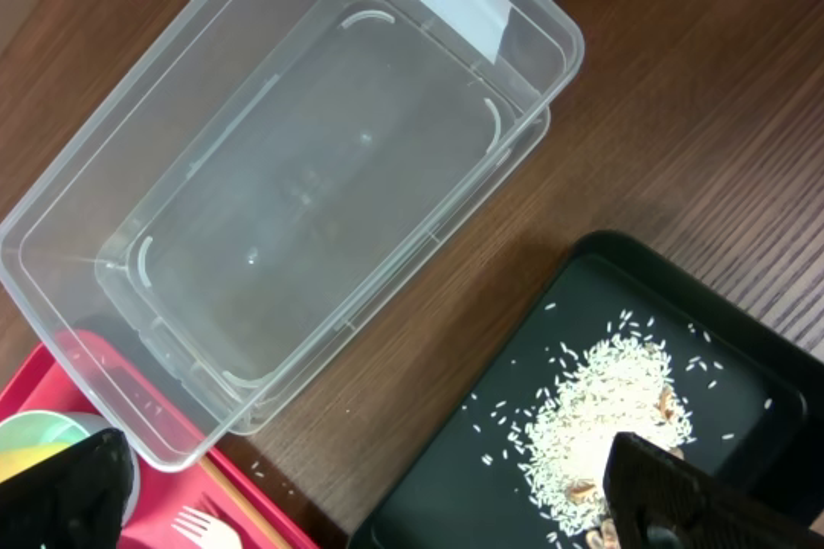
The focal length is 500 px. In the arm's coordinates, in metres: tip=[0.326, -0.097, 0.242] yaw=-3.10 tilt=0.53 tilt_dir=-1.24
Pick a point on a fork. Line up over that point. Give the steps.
Fork: pixel (197, 525)
Going straight down, the gripper lands at: (428, 352)
Error right in the picture ≈ -0.169 m
Error up in the picture ≈ -0.129 m
Picture right, in the arm's axes = (cos(yaw), sin(yaw)) = (cos(-3.10), sin(-3.10)) = (-0.999, -0.042)
Picture up, in the arm's axes = (-sin(yaw), cos(yaw)) = (0.042, -0.999)
Move = error right · picture right + error up · picture up = -0.169 · (-0.999, -0.042) + (-0.129) · (0.042, -0.999) = (0.163, 0.136) m
New position = tip + move = (0.326, -0.097) + (0.163, 0.136) = (0.489, 0.039) m
Distance to move = √(0.163² + 0.136²) = 0.212 m
Lined up already (within 0.02 m)? 0.212 ≥ 0.02, so no
